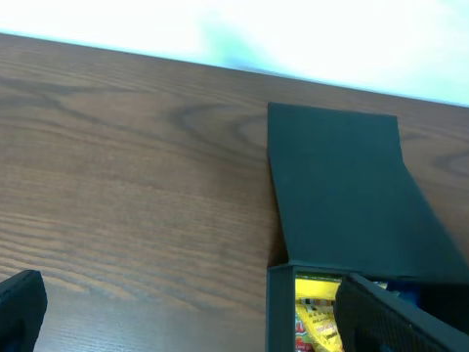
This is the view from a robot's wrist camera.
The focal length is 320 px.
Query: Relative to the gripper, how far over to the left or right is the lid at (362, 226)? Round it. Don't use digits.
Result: Right: twenty-one centimetres
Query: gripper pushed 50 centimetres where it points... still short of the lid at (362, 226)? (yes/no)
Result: No
